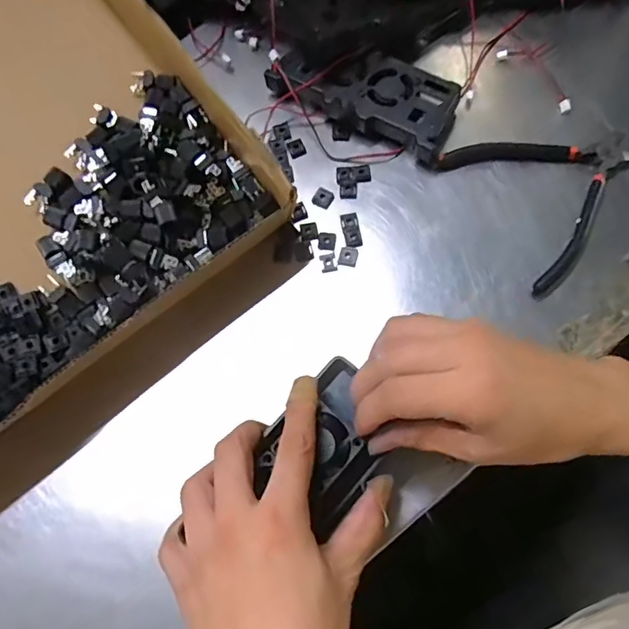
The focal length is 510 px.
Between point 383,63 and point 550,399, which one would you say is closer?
point 550,399

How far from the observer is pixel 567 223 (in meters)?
0.355

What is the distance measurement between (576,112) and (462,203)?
0.125 meters

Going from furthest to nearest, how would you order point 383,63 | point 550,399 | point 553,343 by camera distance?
point 383,63 → point 553,343 → point 550,399

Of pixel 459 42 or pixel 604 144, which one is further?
pixel 459 42

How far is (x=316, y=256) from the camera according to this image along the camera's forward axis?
1.217 ft

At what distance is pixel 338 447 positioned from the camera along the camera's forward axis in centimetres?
28.9

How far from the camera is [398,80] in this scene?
15.39 inches

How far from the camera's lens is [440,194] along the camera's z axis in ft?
1.237

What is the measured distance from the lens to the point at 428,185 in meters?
0.381

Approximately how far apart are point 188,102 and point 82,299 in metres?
0.162

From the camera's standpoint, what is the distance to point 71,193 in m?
0.360

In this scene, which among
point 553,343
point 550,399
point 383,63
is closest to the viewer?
point 550,399

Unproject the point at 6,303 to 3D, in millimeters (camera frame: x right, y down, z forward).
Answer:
(-207, -8, 354)

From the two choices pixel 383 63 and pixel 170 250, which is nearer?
pixel 170 250

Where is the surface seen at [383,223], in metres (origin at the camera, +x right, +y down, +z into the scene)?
(0.052, -0.068, 0.373)

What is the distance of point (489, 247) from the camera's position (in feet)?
1.176

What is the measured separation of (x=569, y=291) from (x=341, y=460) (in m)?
0.194

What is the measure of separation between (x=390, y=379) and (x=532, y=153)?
0.242 metres

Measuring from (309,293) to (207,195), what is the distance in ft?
0.324

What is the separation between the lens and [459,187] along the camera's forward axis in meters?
0.378

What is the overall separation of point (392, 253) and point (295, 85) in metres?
0.162

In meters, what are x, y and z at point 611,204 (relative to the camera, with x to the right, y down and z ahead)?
(0.218, -0.080, 0.357)
